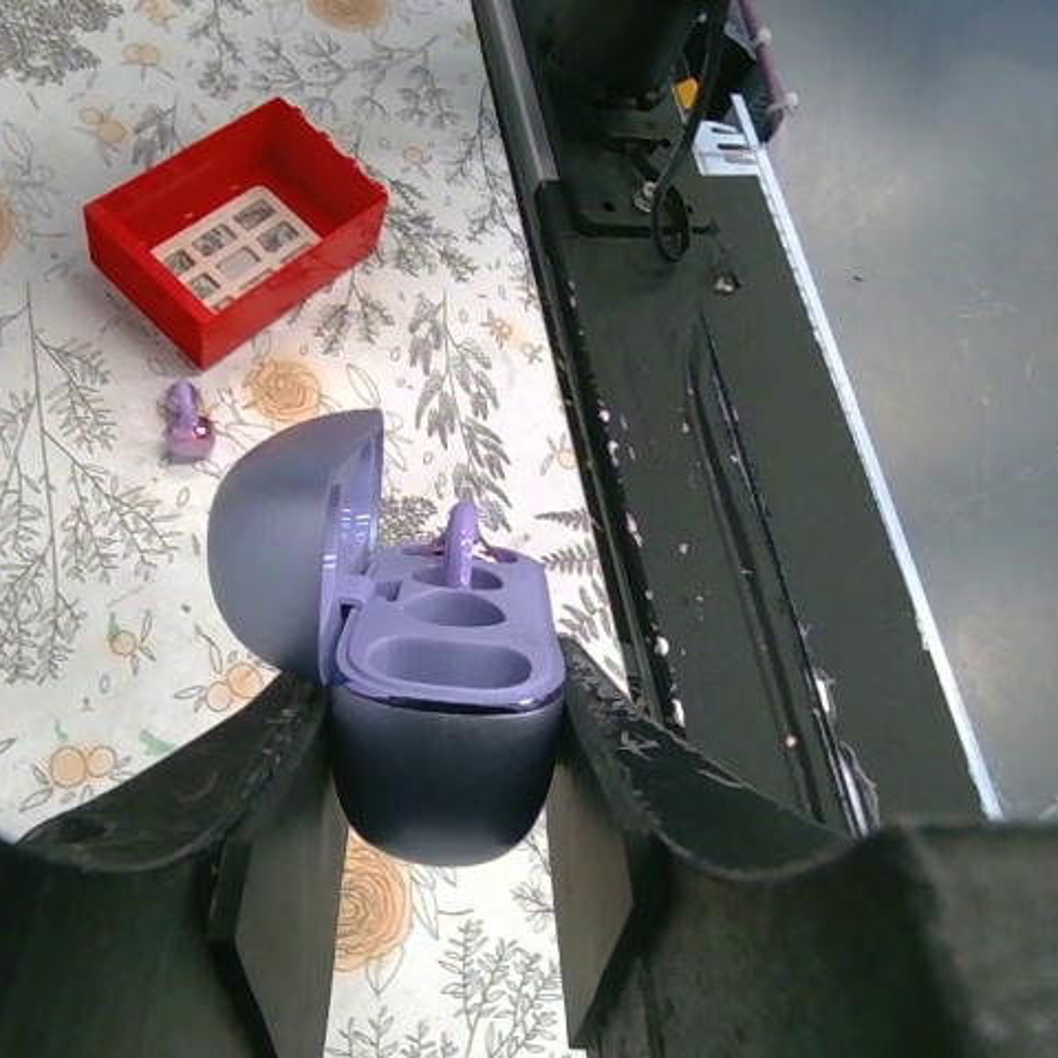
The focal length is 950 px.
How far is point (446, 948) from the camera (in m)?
0.306
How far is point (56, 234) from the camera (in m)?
0.369
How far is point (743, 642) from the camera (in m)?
0.374
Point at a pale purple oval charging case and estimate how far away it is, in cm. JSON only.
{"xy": [413, 627], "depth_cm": 11.3}
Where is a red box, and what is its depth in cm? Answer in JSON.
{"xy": [265, 170], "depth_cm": 39.7}
